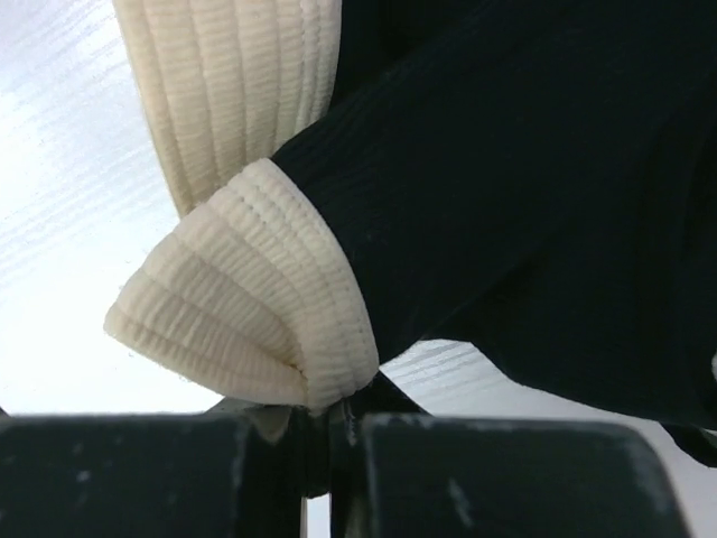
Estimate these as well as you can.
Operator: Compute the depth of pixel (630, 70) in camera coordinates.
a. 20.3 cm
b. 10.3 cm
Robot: b. 10.3 cm
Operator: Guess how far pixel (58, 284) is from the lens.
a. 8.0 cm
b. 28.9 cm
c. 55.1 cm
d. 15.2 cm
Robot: d. 15.2 cm
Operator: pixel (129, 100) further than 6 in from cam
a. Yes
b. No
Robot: b. No
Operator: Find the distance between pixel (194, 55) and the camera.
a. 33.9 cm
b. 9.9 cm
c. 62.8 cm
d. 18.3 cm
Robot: b. 9.9 cm
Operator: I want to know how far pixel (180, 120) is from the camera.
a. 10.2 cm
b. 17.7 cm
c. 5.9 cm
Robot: a. 10.2 cm
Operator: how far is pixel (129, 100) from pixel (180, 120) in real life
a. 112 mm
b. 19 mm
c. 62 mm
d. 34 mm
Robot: d. 34 mm
